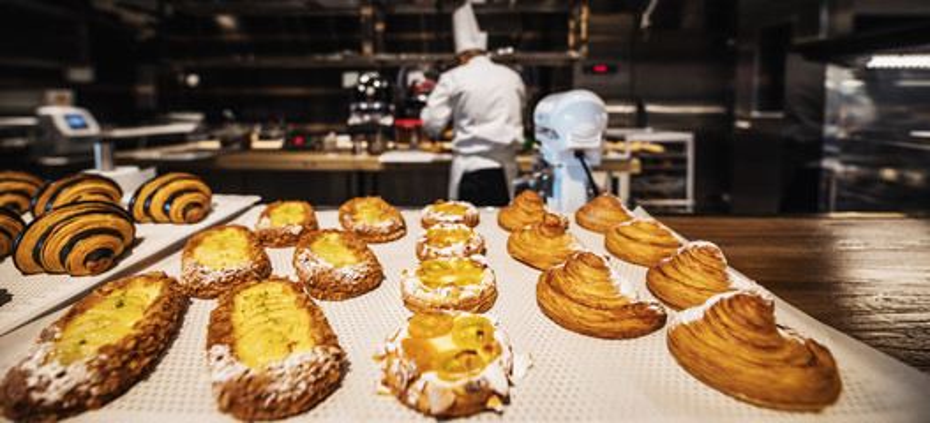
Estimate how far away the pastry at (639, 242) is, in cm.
69.0
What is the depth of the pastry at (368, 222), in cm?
80.4
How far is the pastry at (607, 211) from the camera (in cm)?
81.8
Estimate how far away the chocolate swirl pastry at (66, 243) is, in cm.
60.4
